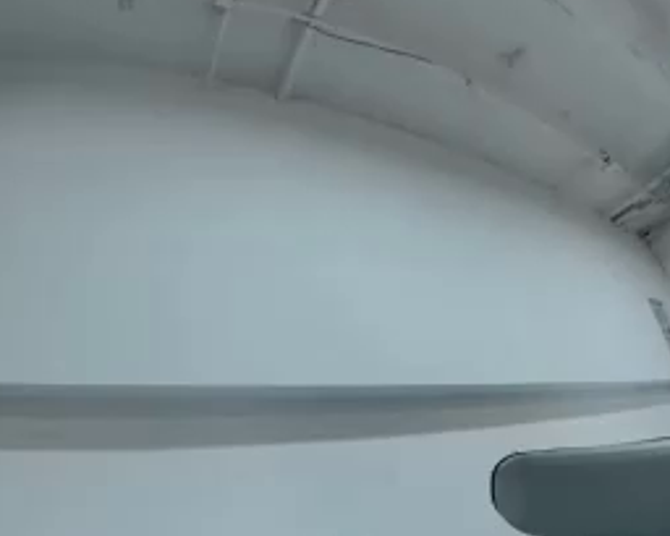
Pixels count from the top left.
Please tell me the depth of point 22,338 as seen from the camera. In meters, please. Point 22,338 sits about 0.91 m away.
How far away from the viewer does point 660,152 sit, in meters? 2.66 m or so.
If you stretched a string from point 485,322 straight to point 22,338, how long would it be, in meters? Approximately 1.74 m.
Estimate how far from the lens point 485,322 is. In meters, please. Its depth is about 1.71 m.
i need the depth for point 323,325
In meters, please. About 1.34 m.
What's the range from the camera to point 221,338, in meters? Estimated at 1.16 m.
Tell me the distance between point 660,152 and point 577,398. In meters, please. Roughly 2.15 m.
Determine the distance from point 221,338 to point 278,3. In meters, please. Looks like 1.49 m.
